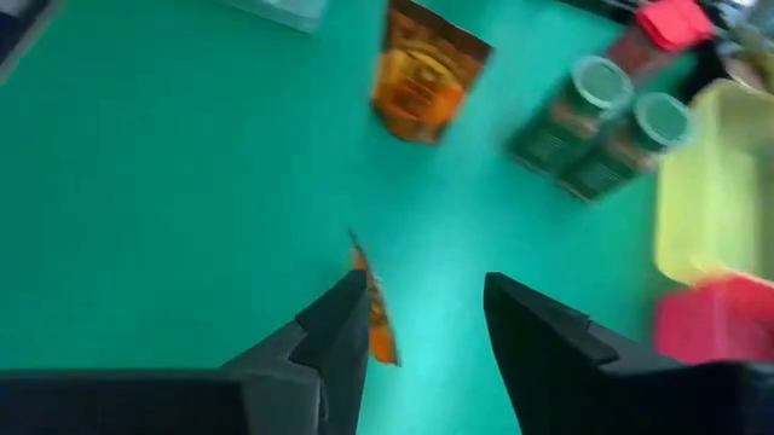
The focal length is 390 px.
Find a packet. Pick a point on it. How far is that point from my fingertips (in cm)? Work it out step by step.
Where the fingertips would meet: pixel (430, 286), depth ≈ 10.9 cm
Packet: pixel (433, 56), depth ≈ 27.1 cm
Ahead = object depth − fingertip depth = 27.1 − 10.9 = 16.2 cm
Right of the fingertips ≈ 1.8 cm
Down from the fingertips ≈ -13.2 cm
Distance = √(ahead² + right² + down²) = √(16.2² + 1.8² + (-13.2)²) = 21.0 cm
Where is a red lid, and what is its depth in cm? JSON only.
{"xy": [673, 19], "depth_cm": 33.7}
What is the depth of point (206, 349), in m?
0.285
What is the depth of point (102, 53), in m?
0.342
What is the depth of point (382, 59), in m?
0.296
